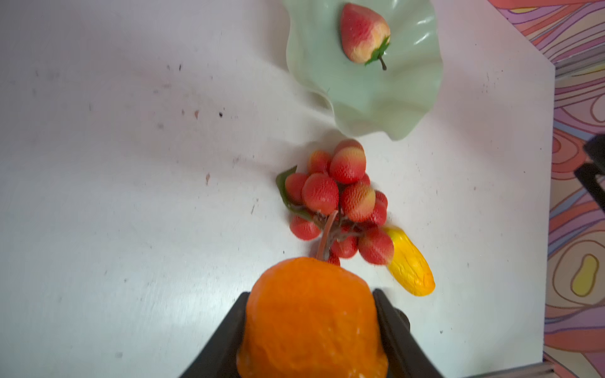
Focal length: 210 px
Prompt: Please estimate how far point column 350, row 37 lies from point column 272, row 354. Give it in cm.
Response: About 31.2 cm.

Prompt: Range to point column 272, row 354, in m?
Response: About 0.064 m.

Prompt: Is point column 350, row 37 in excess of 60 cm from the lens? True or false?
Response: False.

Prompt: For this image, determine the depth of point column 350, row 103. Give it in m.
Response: About 0.293 m.

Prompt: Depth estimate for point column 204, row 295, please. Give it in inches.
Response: About 8.6 in.

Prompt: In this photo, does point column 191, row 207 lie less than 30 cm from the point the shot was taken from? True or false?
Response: True.

